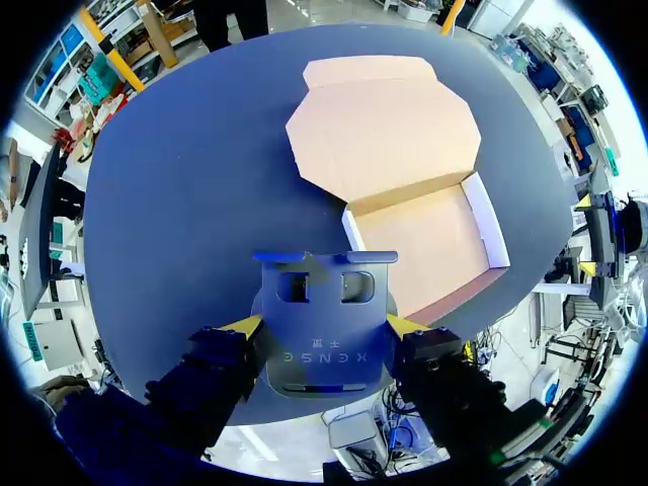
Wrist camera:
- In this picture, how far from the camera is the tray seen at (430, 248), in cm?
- around 24.7 centimeters
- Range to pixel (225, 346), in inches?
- around 2.6 inches
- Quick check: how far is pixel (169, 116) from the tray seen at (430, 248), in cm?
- around 47.1 centimeters
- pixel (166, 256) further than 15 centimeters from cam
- yes
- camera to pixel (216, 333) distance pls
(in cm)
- around 7.3 centimeters
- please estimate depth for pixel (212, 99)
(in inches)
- around 10.5 inches
